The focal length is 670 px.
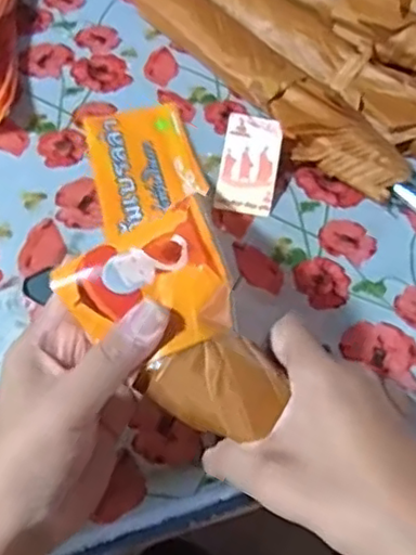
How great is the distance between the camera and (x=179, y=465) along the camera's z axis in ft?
1.176

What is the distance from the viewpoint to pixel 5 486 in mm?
281

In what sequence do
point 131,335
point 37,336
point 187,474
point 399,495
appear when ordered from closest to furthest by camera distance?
point 399,495
point 131,335
point 37,336
point 187,474

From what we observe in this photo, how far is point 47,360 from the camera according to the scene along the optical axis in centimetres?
31.2

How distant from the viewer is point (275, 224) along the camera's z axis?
467 millimetres

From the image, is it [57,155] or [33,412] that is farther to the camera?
[57,155]

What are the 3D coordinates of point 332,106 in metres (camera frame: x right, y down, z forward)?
(0.093, -0.127, 0.494)

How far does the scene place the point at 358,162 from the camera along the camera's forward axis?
477 millimetres

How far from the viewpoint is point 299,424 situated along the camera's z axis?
0.286 meters

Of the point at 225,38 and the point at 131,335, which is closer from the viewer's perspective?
the point at 131,335

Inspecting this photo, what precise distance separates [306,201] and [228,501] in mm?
211

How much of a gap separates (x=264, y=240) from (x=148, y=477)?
7.02 inches

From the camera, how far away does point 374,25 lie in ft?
1.677

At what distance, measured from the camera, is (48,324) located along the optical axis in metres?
0.325

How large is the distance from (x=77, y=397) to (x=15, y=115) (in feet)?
1.001

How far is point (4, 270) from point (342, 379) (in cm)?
23.8

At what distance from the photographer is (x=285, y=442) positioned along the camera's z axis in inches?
11.21

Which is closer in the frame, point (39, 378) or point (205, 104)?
point (39, 378)

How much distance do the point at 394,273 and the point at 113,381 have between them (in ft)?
0.766

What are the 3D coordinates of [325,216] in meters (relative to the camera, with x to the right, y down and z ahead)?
(0.084, -0.044, 0.475)

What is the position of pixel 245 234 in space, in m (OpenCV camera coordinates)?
(0.026, -0.029, 0.458)

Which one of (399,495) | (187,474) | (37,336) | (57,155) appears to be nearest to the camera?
(399,495)

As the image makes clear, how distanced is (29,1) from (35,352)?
1.424 ft
